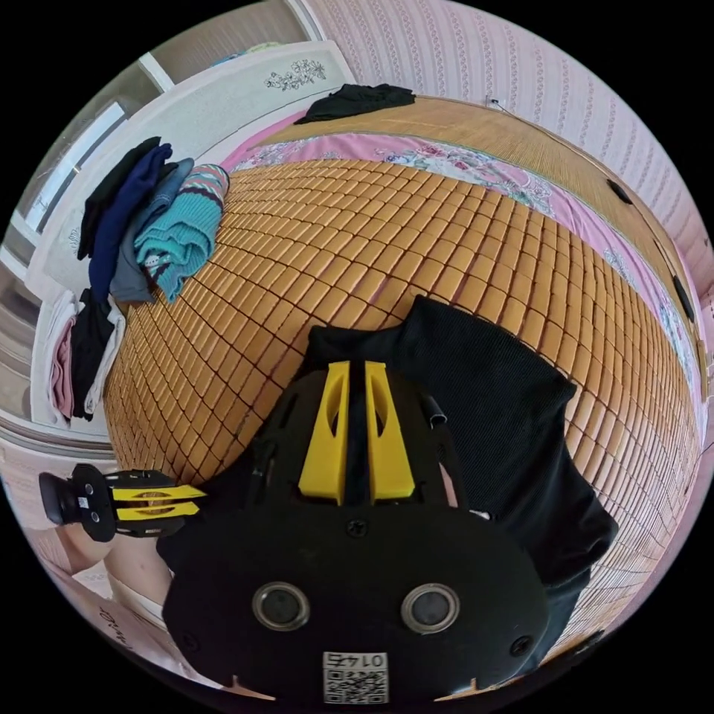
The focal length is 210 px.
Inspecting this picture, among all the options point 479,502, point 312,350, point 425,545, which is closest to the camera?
point 425,545

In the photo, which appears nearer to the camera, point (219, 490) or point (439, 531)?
point (439, 531)

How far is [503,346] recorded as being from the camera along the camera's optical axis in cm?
13.6

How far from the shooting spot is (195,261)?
0.250 meters

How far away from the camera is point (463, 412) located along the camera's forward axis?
0.452 feet

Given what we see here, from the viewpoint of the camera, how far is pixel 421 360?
154 mm

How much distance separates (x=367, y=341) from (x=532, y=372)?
5.28 inches

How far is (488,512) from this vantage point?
0.368 feet

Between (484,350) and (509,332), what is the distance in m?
0.036

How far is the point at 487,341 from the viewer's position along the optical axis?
14.0 cm

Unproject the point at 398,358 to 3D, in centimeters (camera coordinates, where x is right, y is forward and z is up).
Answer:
(3.1, 15.8, 0.4)

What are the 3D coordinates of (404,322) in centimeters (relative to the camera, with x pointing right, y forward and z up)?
(3.8, 16.1, 3.2)

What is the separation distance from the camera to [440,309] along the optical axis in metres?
0.151

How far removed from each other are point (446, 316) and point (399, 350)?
0.149 feet

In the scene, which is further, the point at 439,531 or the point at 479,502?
the point at 479,502

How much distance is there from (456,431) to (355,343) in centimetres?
10.1

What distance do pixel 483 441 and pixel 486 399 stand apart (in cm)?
3.1

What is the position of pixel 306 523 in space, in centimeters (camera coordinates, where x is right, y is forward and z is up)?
(-1.3, 4.4, -4.2)

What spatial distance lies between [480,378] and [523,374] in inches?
1.47

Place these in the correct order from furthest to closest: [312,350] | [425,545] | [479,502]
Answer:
[312,350] → [479,502] → [425,545]

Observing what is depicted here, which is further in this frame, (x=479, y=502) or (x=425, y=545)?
(x=479, y=502)

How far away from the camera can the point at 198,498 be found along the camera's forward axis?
14.4cm

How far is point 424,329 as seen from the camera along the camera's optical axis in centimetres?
15.6
